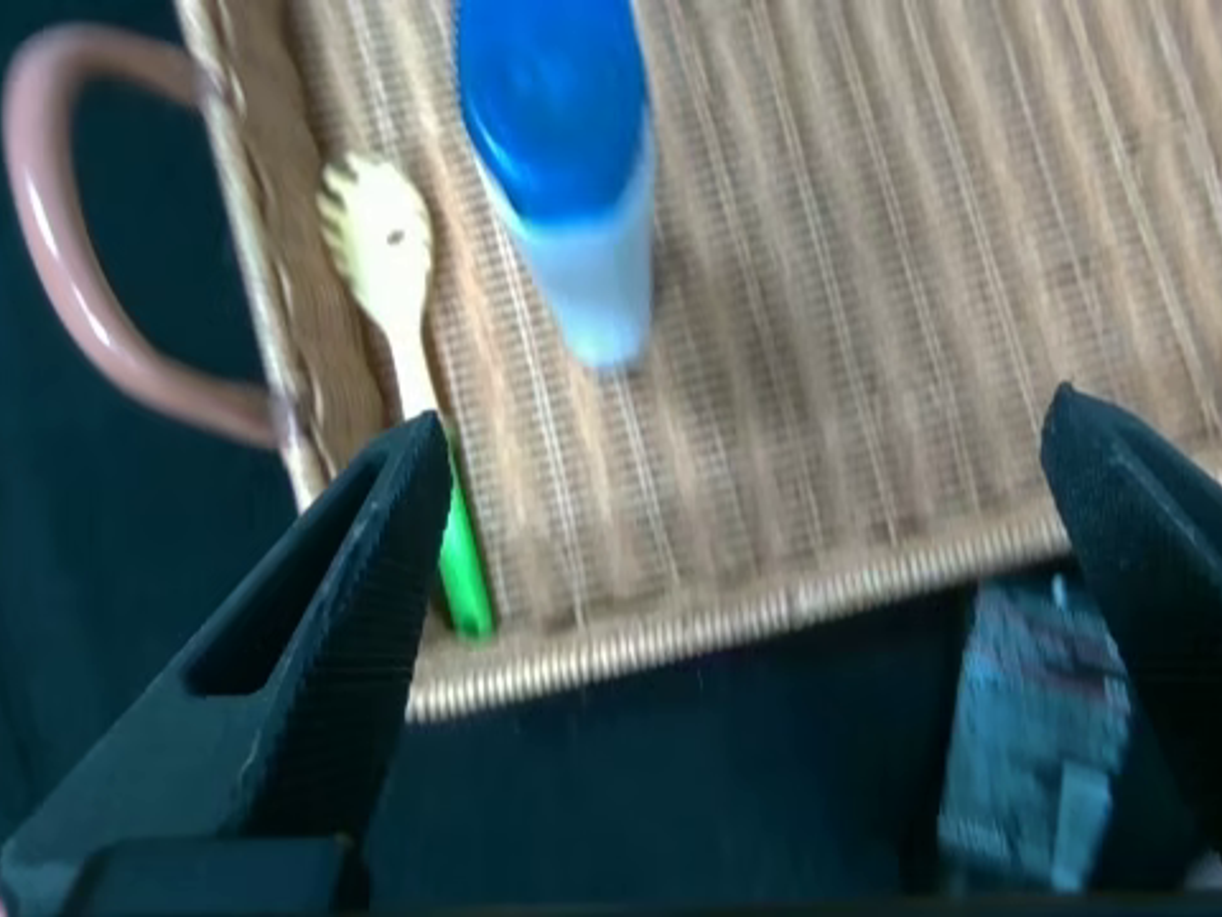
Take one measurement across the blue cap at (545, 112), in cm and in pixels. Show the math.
Actual size: about 3.1 cm
Endpoints: (464, 112), (645, 112)
Size in pixels = 645 - 464 = 181 px
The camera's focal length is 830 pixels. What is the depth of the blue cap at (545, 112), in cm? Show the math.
Distance from the camera = focal length * actual size / size in pixels = 830 * 3.1 / 181 = 14.2 cm
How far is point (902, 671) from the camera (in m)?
0.299
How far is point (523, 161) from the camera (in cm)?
14.2
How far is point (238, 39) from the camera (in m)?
0.268
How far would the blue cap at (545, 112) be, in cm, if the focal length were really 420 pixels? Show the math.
Distance from the camera = focal length * actual size / size in pixels = 420 * 3.1 / 181 = 7.2 cm
